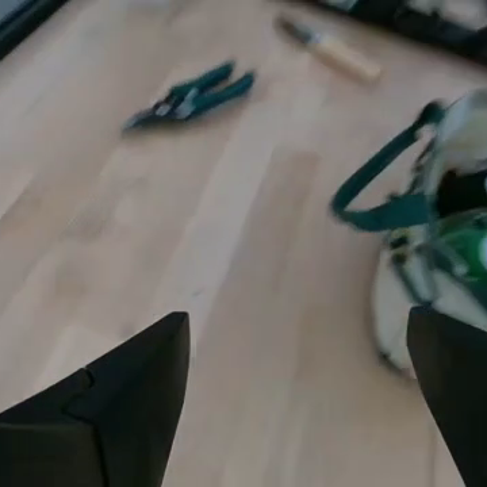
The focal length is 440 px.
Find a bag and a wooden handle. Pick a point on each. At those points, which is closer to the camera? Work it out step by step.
Bag: pixel (420, 218), depth: about 24.2 cm
Wooden handle: pixel (333, 52), depth: about 56.6 cm
Compare the depths: 24.2 < 56.6
Answer: bag
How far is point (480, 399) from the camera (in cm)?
7.6
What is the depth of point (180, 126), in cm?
45.7
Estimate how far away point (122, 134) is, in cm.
43.7
